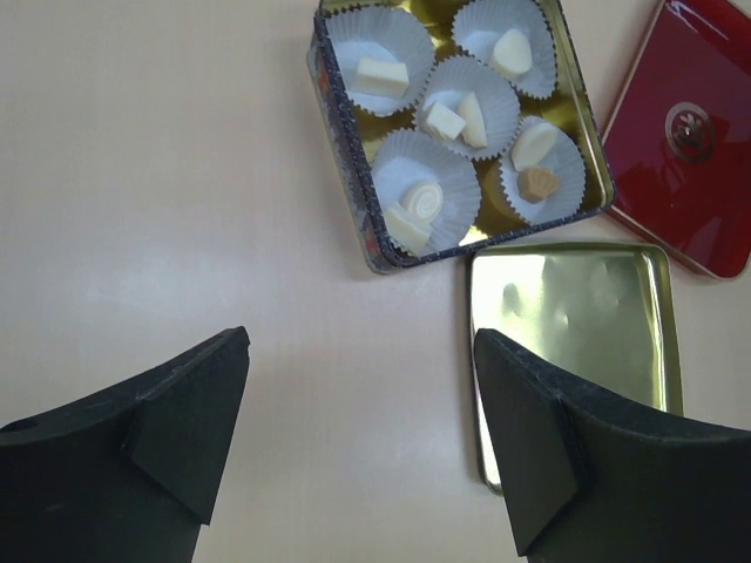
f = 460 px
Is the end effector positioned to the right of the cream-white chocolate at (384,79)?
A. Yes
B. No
B
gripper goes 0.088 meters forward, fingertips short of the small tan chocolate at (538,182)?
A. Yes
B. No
A
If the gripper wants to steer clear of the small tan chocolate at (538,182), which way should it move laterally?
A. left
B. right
A
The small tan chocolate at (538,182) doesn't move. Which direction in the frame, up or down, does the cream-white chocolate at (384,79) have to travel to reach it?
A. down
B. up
A
